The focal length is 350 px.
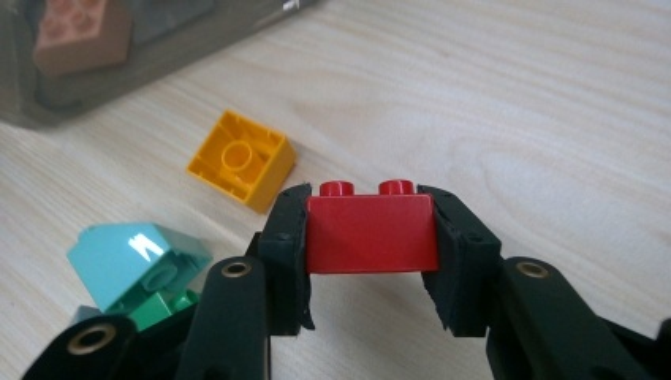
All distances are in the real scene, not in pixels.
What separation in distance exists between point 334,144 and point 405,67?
0.052 metres

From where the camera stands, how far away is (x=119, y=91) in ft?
0.613

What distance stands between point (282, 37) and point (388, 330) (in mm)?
153

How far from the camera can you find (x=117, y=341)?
5.4 centimetres

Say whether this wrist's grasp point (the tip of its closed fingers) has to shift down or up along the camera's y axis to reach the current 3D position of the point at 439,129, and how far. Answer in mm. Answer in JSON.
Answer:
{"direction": "up", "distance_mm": 34}

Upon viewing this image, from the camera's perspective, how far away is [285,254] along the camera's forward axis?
0.234 ft

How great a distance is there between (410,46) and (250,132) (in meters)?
0.090

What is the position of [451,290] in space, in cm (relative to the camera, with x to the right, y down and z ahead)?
(2.5, 2.2, 7.4)

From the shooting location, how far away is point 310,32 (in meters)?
0.182

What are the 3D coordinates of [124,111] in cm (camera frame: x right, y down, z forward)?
(-11.3, -4.2, 18.4)

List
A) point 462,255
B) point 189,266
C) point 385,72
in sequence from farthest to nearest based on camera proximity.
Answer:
point 385,72
point 189,266
point 462,255

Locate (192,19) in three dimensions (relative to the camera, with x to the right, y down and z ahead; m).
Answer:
(-0.081, -0.096, 0.194)

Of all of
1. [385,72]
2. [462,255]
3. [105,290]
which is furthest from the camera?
[385,72]

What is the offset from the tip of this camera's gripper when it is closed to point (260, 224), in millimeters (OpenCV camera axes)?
(-42, 9, 39)

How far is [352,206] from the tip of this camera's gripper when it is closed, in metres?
0.028

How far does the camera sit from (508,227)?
136 millimetres

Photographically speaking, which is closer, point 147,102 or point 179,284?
point 179,284

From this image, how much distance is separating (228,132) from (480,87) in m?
0.115

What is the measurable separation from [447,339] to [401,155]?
0.076 meters

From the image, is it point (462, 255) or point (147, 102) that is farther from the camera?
point (147, 102)

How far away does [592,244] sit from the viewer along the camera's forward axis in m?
0.130

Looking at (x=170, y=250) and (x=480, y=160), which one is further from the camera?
(x=480, y=160)

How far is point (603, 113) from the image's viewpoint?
14.5cm

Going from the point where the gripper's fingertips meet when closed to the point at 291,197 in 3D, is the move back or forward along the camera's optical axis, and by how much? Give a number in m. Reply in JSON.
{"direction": "back", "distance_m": 0.019}

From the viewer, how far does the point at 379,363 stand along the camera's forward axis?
0.128 m

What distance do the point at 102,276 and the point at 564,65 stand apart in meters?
0.208

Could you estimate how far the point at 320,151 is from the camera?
0.521 ft
